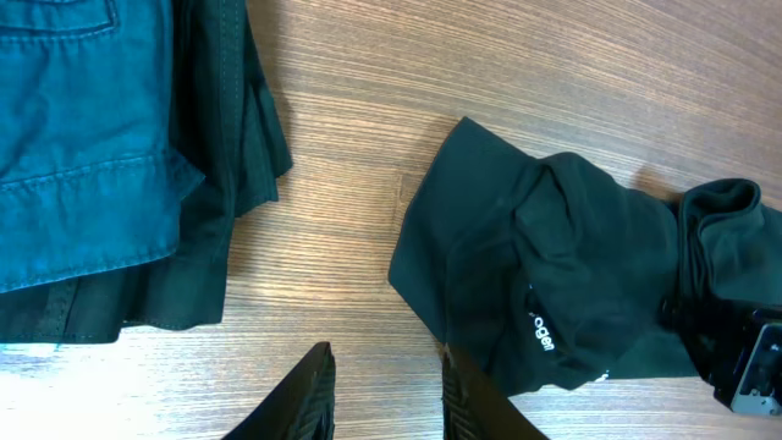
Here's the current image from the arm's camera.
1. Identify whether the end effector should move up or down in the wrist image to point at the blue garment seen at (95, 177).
Up
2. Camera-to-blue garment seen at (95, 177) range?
Approx. 149 millimetres
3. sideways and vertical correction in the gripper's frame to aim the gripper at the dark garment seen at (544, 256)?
Right by 115 millimetres, down by 83 millimetres
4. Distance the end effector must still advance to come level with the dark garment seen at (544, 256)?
Approx. 187 millimetres
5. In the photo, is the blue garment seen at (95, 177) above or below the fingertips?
Above
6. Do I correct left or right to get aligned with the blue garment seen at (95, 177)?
Left
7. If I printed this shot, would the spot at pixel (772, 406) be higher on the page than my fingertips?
No
